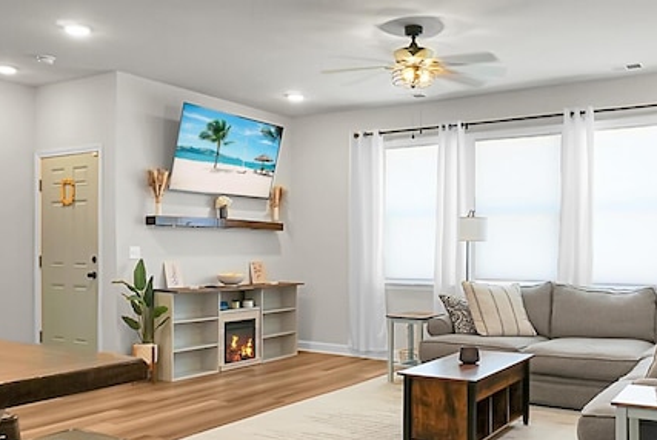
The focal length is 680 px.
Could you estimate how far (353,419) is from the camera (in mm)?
4742

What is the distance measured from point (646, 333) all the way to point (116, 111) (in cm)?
498

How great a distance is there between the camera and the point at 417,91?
22.1 ft

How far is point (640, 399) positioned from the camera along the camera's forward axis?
2.62m

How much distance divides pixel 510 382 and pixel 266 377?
275 cm

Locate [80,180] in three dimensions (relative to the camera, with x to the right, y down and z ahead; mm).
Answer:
(-2295, -358, 6631)

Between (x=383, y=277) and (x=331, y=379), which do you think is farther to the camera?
(x=383, y=277)

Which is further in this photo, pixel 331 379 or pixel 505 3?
pixel 331 379

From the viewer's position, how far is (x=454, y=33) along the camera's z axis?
4.93 metres

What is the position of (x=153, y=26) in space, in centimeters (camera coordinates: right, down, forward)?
(-123, -136, 504)

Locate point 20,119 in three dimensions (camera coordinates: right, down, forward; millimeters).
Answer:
(-2956, -964, 6958)

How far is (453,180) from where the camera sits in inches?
271

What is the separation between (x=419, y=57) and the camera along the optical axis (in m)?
4.79

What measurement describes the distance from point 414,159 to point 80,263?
349 cm

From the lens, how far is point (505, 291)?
5974 mm

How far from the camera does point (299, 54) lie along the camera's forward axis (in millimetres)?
5623

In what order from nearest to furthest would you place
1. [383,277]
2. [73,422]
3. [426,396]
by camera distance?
[426,396]
[73,422]
[383,277]

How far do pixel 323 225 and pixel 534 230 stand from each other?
2537 mm

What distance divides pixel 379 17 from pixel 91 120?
10.4 ft

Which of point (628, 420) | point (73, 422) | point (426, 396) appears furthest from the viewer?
point (73, 422)

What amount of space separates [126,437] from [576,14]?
4028mm

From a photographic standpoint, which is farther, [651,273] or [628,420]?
[651,273]

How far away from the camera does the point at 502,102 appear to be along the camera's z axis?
674 centimetres
